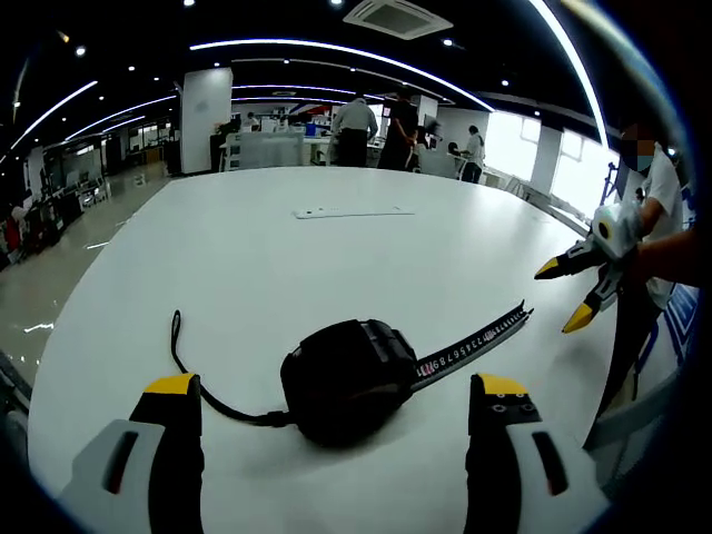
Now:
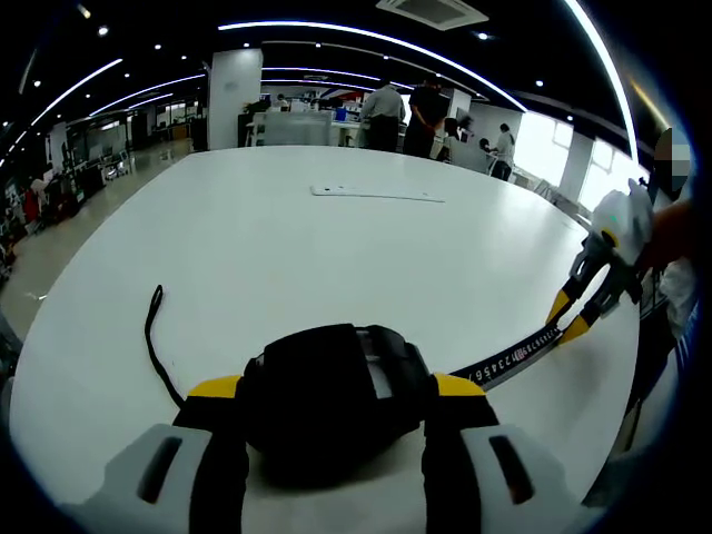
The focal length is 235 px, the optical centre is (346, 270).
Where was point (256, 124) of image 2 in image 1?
[229, 145]
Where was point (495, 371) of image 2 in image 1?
[470, 349]
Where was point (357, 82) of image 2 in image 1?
[325, 96]
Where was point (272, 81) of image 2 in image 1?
[241, 100]
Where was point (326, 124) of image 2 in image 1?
[298, 141]
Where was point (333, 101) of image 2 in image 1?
[301, 117]
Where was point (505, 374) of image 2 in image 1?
[478, 352]
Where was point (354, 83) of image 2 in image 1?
[321, 97]
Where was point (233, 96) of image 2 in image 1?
[204, 116]
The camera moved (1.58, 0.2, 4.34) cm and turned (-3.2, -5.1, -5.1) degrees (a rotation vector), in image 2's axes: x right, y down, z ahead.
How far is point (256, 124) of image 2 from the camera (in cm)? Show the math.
Match in image 1: (229, 145)
Lens distortion: too large to triangulate
Estimated depth ≈ 233.0 cm
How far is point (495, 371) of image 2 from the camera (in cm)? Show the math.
Match in image 1: (470, 349)
Lens distortion: too large to triangulate
Estimated depth ≈ 15.1 cm
